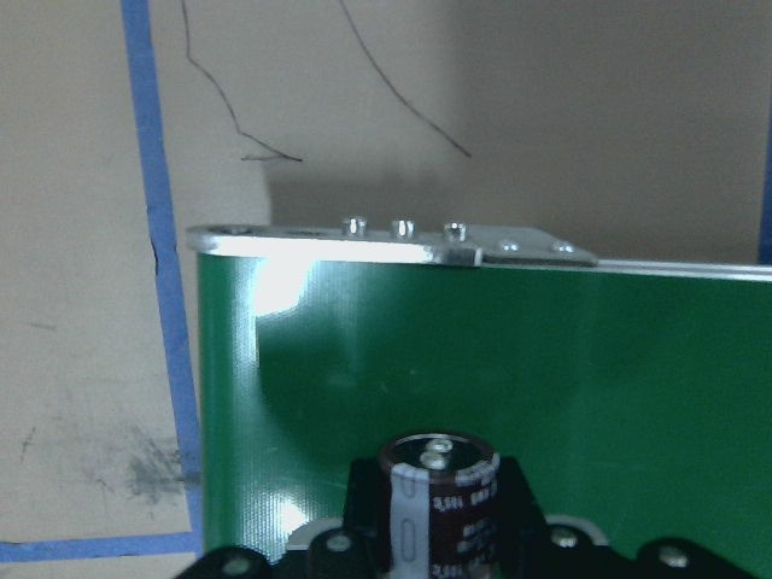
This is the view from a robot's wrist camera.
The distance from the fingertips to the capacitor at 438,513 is 30 mm.
